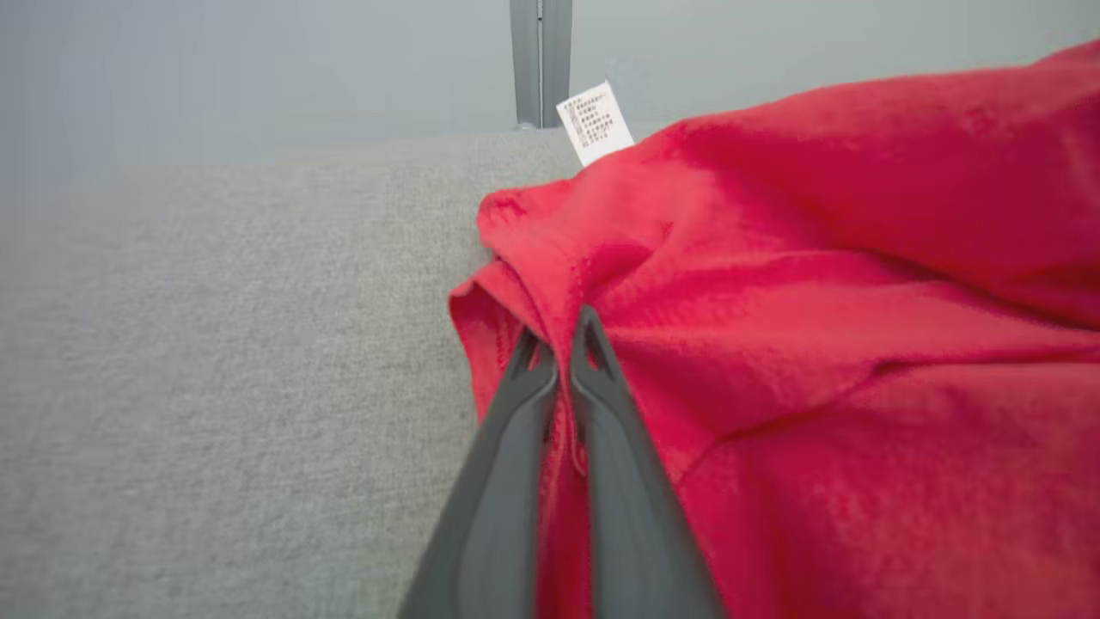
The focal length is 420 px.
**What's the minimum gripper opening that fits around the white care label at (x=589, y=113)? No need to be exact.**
1 inch

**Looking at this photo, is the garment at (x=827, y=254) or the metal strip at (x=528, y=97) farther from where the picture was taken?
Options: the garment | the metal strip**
the metal strip

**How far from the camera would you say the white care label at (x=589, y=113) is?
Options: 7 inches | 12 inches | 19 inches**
7 inches

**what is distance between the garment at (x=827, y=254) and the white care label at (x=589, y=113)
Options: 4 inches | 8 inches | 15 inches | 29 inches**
4 inches

